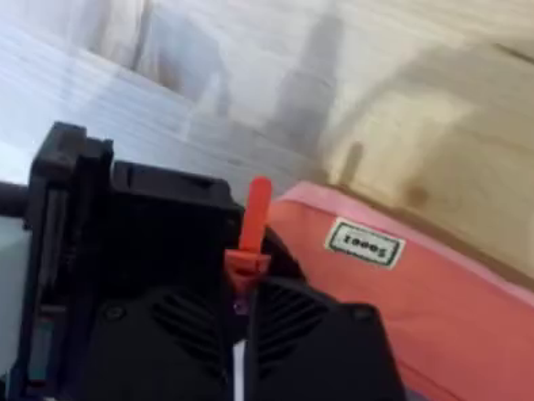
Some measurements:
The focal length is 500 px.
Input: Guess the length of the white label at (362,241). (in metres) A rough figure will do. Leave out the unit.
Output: 0.04
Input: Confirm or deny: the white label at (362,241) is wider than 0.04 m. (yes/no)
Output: No
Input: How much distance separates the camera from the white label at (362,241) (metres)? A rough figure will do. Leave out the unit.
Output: 0.26
